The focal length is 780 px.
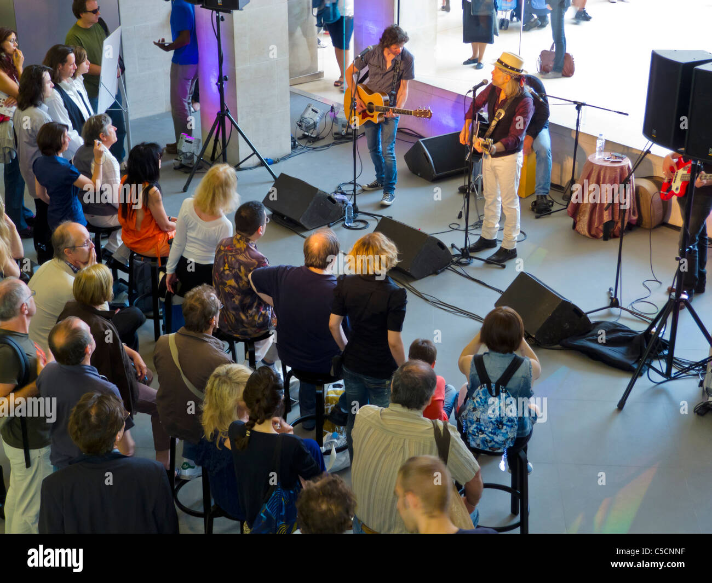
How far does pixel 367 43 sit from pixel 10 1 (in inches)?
158

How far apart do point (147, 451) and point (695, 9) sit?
720 centimetres

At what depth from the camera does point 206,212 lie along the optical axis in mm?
4879

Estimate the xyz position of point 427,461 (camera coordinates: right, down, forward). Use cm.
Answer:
(24, 56, 257)

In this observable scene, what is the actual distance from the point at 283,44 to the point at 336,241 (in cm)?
494

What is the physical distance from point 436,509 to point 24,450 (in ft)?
6.80

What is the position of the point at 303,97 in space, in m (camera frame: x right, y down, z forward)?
(-0.73, -2.71, 10.84)

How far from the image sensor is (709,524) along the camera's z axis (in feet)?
12.7

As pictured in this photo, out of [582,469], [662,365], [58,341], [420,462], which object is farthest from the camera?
[662,365]

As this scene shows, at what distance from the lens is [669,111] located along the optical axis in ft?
14.9

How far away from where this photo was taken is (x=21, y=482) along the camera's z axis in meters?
3.64

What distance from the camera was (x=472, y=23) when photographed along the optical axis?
9.02 m

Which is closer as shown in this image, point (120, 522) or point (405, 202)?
point (120, 522)

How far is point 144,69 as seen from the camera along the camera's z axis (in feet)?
32.2

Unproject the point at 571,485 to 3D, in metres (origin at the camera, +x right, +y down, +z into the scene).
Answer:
(1.15, 1.03, 4.14)

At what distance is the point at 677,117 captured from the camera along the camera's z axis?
4.47m

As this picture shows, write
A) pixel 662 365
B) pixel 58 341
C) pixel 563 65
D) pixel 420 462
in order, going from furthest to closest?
1. pixel 563 65
2. pixel 662 365
3. pixel 58 341
4. pixel 420 462

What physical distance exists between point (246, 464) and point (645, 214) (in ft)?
17.0

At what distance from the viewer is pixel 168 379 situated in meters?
3.72

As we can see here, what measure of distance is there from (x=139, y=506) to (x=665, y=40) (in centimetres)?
777

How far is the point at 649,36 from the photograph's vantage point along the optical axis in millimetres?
8680

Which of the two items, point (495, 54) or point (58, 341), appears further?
point (495, 54)

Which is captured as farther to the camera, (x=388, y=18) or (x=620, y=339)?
(x=388, y=18)
